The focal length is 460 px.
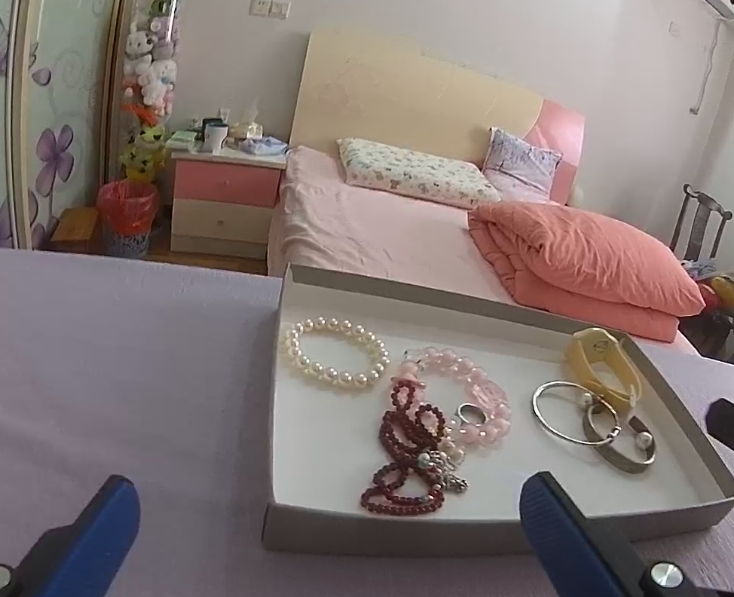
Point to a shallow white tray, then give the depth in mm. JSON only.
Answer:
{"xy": [484, 528], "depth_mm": 177}

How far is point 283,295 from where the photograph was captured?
0.299 meters

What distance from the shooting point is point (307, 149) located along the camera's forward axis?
6.618ft

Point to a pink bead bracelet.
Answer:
(473, 388)

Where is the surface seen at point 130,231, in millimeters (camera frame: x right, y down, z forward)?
(-926, -286, 1657)

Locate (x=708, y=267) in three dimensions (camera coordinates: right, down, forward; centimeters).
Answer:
(187.2, -23.2, 203.4)

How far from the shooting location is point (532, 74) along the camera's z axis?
2.080 m

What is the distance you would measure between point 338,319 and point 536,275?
3.249 feet

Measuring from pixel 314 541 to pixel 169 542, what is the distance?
63 mm

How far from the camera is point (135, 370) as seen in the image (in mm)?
246

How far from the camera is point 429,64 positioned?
195.2 centimetres

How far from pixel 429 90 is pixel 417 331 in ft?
6.393

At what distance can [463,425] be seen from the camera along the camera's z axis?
0.263 metres

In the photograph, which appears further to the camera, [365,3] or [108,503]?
[365,3]

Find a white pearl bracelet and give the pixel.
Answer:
(335,354)

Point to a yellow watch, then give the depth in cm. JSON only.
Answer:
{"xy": [605, 358], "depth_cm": 37.3}

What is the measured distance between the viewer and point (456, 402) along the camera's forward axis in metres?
0.293

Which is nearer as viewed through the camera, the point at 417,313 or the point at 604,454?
the point at 604,454

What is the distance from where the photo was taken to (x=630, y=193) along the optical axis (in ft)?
8.236

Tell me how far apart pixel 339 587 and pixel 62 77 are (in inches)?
70.43
